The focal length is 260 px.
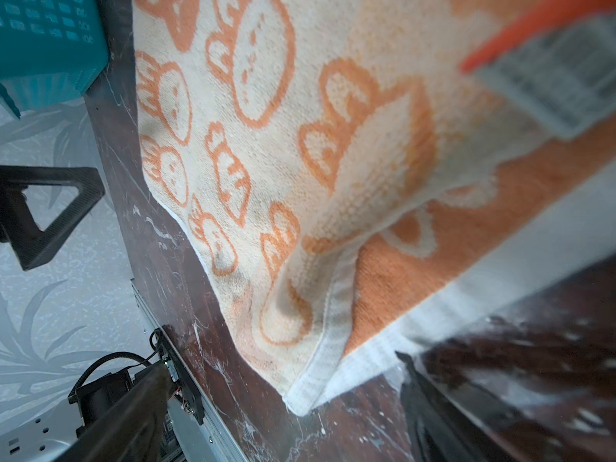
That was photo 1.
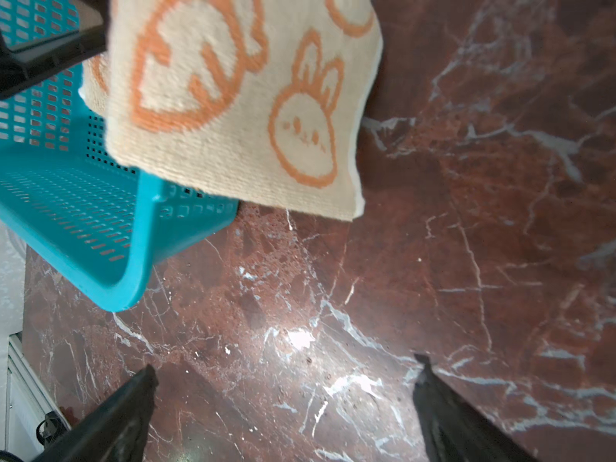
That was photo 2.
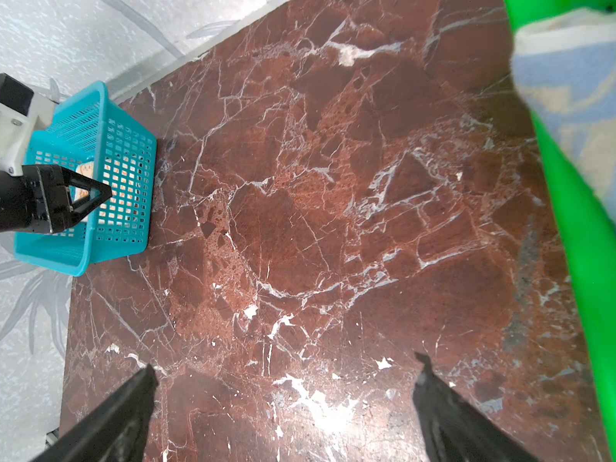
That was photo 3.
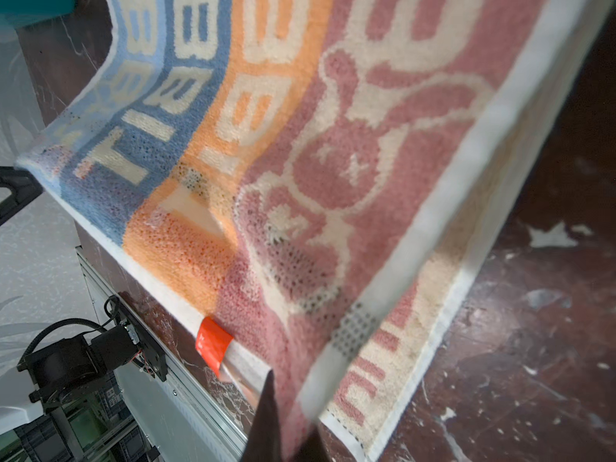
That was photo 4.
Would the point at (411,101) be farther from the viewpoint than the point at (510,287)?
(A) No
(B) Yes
A
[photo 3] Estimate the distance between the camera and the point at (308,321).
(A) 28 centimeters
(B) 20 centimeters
A
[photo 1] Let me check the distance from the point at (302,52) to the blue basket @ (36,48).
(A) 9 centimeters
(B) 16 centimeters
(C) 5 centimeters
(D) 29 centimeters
D
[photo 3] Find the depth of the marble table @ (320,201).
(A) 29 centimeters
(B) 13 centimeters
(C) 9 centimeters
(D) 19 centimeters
A
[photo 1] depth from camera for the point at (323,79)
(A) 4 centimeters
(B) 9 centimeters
B
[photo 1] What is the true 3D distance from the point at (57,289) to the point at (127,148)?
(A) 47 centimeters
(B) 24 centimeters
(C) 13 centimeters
A
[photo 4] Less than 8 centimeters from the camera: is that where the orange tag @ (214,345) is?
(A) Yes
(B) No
B
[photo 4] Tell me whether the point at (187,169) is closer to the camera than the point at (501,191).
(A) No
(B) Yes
A
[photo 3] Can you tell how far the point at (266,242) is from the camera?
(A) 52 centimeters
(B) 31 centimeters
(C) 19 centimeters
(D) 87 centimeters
B
